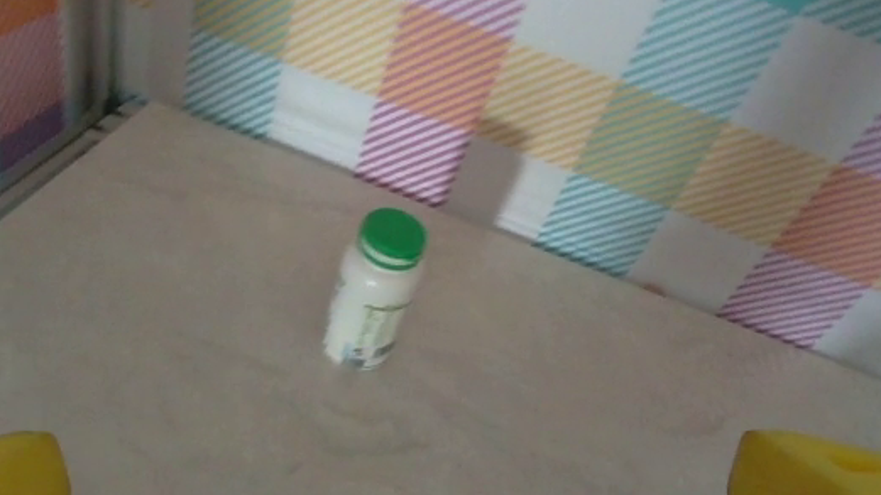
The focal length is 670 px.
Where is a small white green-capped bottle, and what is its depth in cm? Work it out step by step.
Pixel: (374, 293)
Opposite edges: (338, 276), (410, 300)
Span in the image = √((410 - 338)² + (300 - 276)²) = 76 px
Real span ≈ 4.6 cm
Distance = focal length × real span / span in the image = 670 × 4.6 / 76 = 40.6 cm
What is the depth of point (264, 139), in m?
0.618
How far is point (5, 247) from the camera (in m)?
0.440
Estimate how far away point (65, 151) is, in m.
0.557
